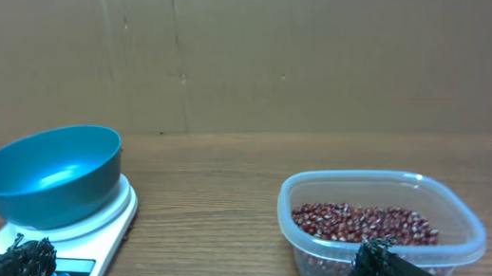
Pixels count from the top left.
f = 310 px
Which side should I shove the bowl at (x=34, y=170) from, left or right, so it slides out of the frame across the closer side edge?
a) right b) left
a
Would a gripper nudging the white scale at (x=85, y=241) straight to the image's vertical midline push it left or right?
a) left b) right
b
